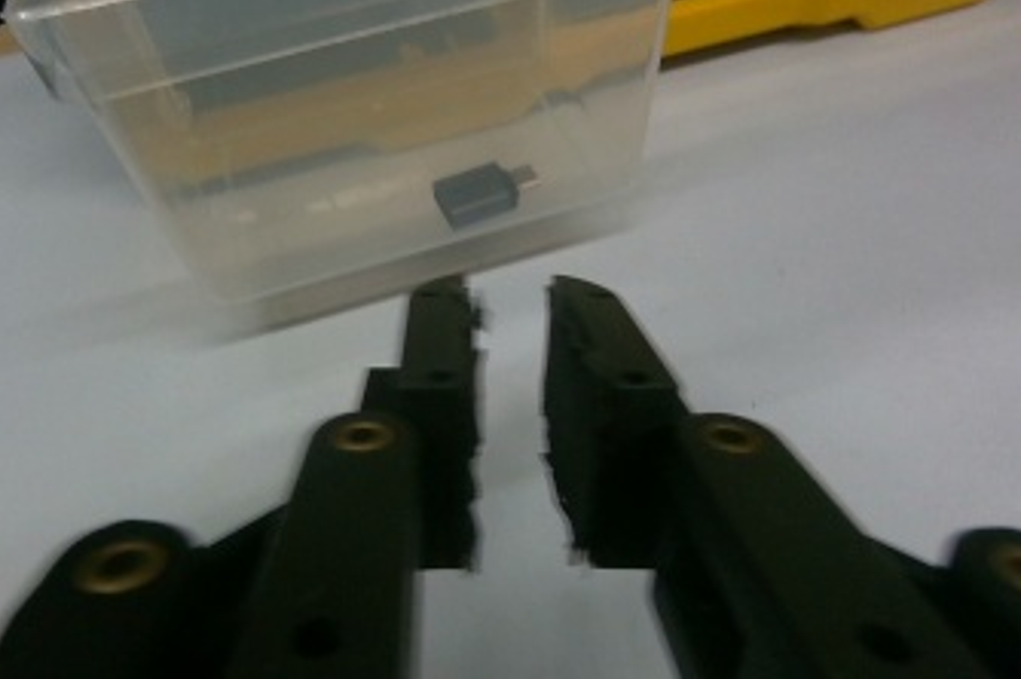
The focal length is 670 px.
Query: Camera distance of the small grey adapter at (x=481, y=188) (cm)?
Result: 16 cm
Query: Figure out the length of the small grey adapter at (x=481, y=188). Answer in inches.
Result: 1 in
